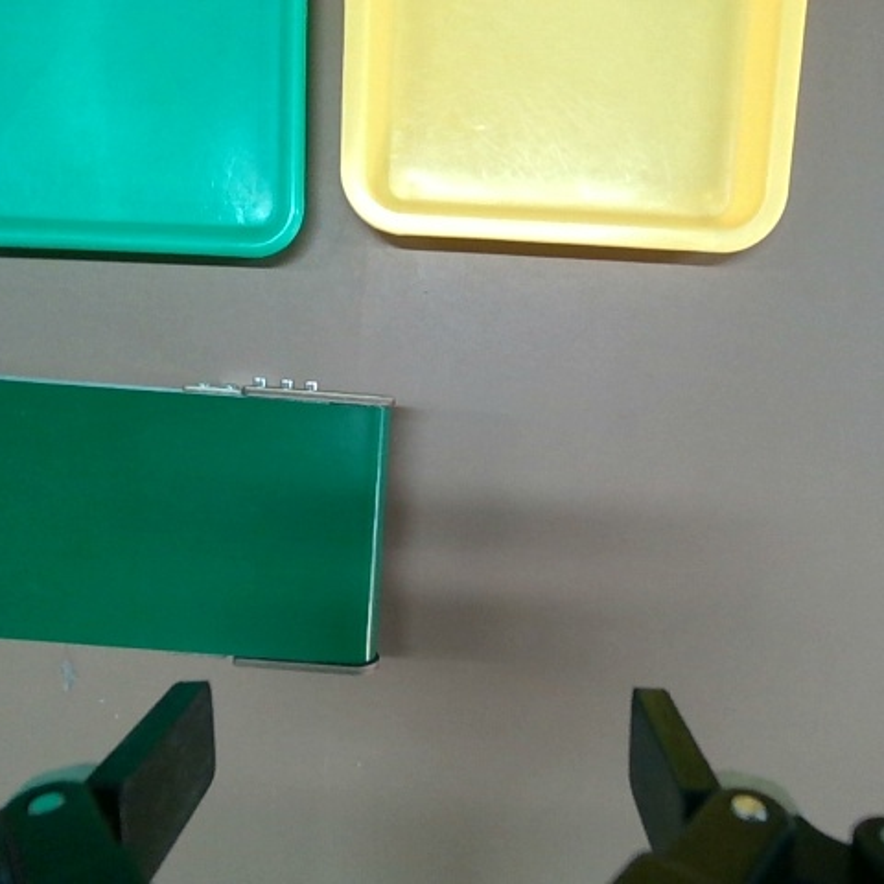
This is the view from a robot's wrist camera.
> What vertical direction in the picture is the yellow tray @ x=575, y=120 from the long dark-green conveyor belt @ x=124, y=509, up or down?
Up
> From the gripper's fingertips, is the green tray @ x=94, y=120 at most 60 centimetres away in a straight line? Return a boolean.
True
> Consider the yellow tray @ x=575, y=120. Is the green tray @ x=94, y=120 to its right or its left in the image?
Left
> To withdraw sideways from the long dark-green conveyor belt @ x=124, y=509, should the gripper move to the left or to the right?
Right
